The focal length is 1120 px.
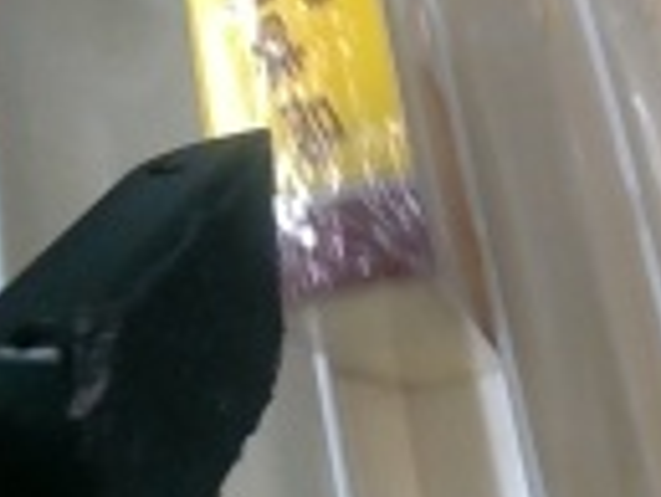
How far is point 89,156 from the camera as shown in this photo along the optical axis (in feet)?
0.659

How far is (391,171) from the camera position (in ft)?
0.404

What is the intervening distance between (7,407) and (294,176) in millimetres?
59

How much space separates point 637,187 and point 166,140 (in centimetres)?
10.0

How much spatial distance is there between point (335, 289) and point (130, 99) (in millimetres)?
109

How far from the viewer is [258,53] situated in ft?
0.423

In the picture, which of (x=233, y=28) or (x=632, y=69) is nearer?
(x=233, y=28)

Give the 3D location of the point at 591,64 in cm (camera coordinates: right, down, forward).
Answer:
(5.8, -4.1, 24.3)

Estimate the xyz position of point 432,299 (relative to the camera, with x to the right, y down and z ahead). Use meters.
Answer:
(0.012, 0.006, 0.131)

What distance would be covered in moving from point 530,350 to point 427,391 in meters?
0.023

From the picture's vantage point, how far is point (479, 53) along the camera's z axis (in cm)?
24.5

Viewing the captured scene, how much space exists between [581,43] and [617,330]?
0.064 m

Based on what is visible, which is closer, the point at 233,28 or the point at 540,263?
the point at 233,28

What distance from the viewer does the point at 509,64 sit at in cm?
24.6

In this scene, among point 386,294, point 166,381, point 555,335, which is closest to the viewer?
point 166,381

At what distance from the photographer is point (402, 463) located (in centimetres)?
23.9

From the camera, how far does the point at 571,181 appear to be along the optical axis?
24.3 cm

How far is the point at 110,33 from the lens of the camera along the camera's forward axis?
208 millimetres

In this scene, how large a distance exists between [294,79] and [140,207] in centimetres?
4.6

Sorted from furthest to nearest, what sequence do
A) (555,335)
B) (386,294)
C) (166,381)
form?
(555,335) > (386,294) > (166,381)

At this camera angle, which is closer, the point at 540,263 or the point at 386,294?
the point at 386,294

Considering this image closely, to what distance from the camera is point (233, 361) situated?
8.9 cm

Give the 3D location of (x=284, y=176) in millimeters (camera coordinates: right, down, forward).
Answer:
(-5, -8, 126)
